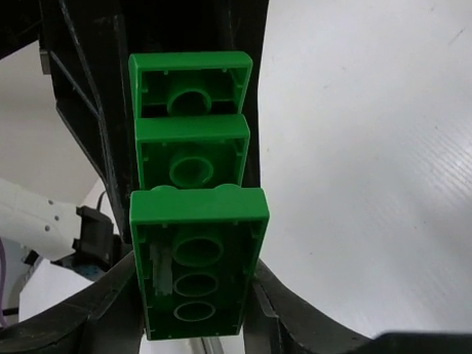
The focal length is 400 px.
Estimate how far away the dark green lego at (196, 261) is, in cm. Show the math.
Real size ≈ 3.2 cm
Endpoints: (137, 263), (257, 260)
Apparent size = √((257 - 137)² + (263 - 260)²) = 120 px
Distance = focal length × real size / apparent size = 400 × 3.2 / 120 = 10.7 cm
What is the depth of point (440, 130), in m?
0.341
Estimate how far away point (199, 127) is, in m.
0.107
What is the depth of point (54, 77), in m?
0.159
